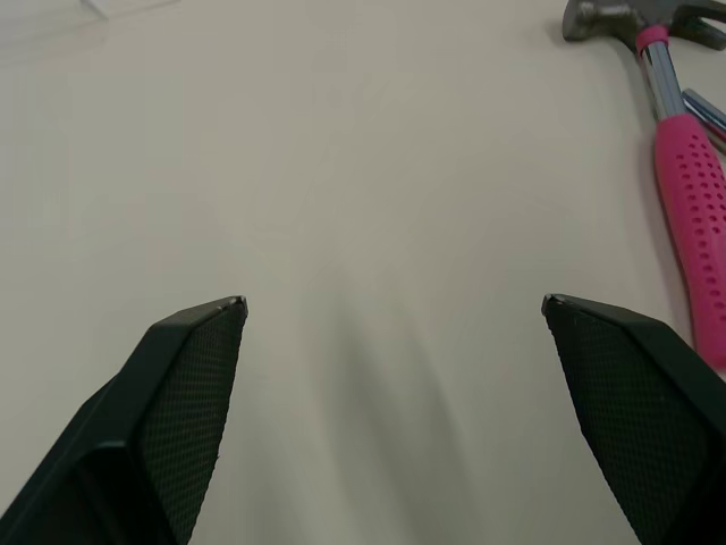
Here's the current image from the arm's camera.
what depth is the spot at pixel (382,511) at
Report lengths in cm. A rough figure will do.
14 cm.

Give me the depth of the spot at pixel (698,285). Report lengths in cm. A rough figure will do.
15 cm.

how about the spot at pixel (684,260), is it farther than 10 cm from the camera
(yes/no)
Yes.

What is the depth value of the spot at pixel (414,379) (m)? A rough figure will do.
0.15 m.

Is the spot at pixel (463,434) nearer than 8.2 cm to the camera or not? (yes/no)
No.

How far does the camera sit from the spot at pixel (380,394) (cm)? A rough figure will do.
15 cm.

